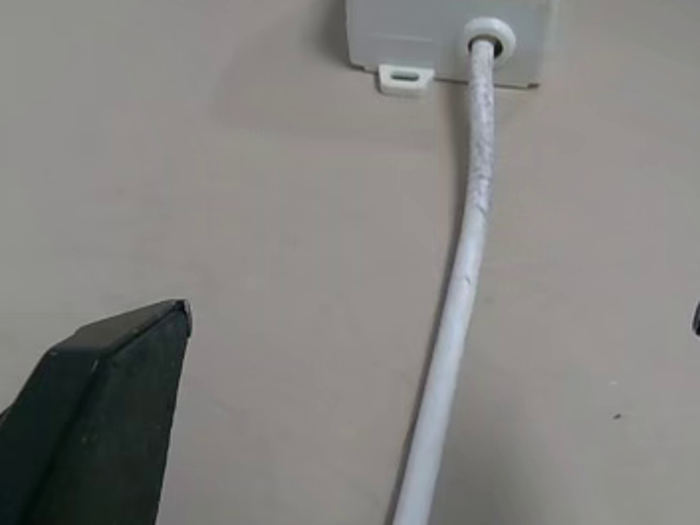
When you look at this photo, can you tell me which of the two, the spot at pixel 268,494 or the spot at pixel 44,276, is positioned farther away from the camera that took it? The spot at pixel 44,276.
When you look at this photo, can you tell me which of the two, the spot at pixel 268,117 or the spot at pixel 292,290, is positioned farther away from the camera that took it? The spot at pixel 268,117.
When you look at this photo, can you tell me which of the two, the spot at pixel 397,232 or the spot at pixel 593,419, is positioned farther away from the camera that took it? The spot at pixel 397,232.
distance from camera to the spot at pixel 246,312? Round it. About 18 cm.
